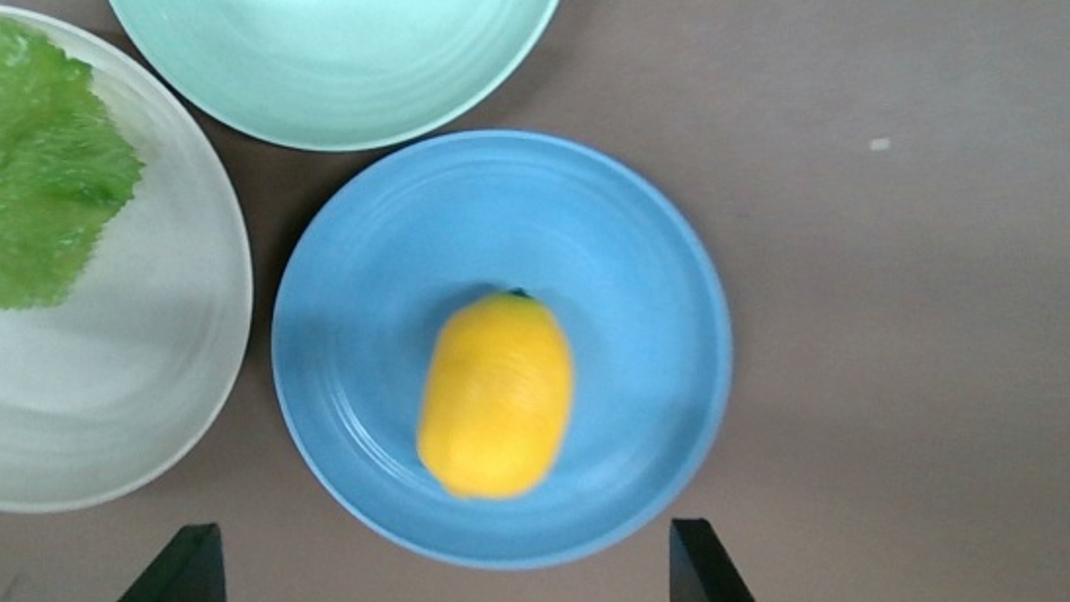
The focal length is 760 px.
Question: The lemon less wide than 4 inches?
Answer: Yes.

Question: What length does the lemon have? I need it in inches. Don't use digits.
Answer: Three inches.

